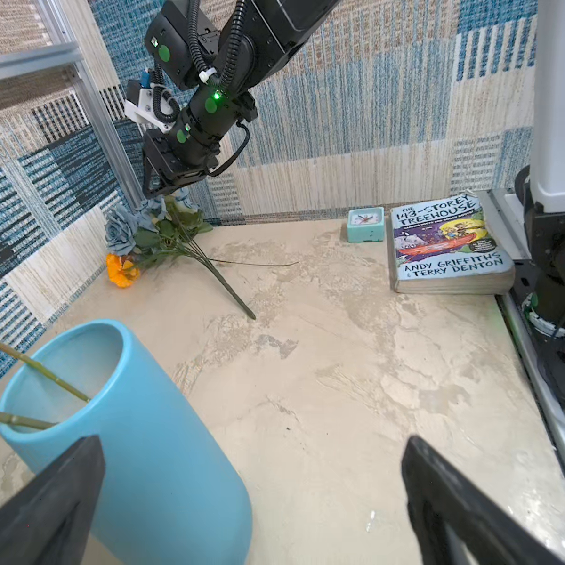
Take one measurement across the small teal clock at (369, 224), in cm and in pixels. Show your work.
Real span ≈ 6.1 cm
Opposite edges: (347, 225), (384, 224)
Span in pixels = sqrt((384 - 347)^2 + (225 - 224)^2) = 37 px
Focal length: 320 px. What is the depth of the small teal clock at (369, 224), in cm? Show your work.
Distance = focal length * real span / span in pixels = 320 * 6.1 / 37 = 52.8 cm
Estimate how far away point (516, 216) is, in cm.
49.5
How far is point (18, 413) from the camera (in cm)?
16.0
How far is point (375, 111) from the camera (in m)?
0.558
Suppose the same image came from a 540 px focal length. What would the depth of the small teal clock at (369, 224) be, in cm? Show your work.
Distance = focal length * real span / span in pixels = 540 * 6.1 / 37 = 89.0 cm
